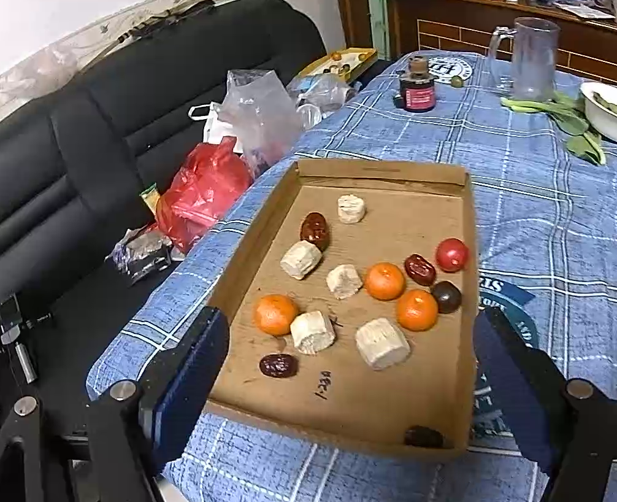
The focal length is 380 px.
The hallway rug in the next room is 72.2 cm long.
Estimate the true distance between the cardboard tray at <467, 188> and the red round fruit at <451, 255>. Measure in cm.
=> 10.4 cm.
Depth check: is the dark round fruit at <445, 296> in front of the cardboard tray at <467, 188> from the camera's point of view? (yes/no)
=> Yes.
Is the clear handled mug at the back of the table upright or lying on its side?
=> Upright
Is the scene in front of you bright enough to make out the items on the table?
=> Yes, the scene is lit well enough to see the items on the table clearly.
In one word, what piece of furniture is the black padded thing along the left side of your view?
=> Sofa
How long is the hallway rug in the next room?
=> The hallway rug is 72.2 cm long.
